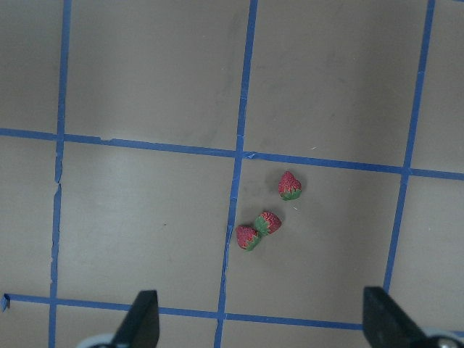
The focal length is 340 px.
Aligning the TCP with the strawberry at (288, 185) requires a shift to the right.
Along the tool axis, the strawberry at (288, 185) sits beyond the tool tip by 0.288 meters.
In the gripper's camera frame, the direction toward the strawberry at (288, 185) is up.
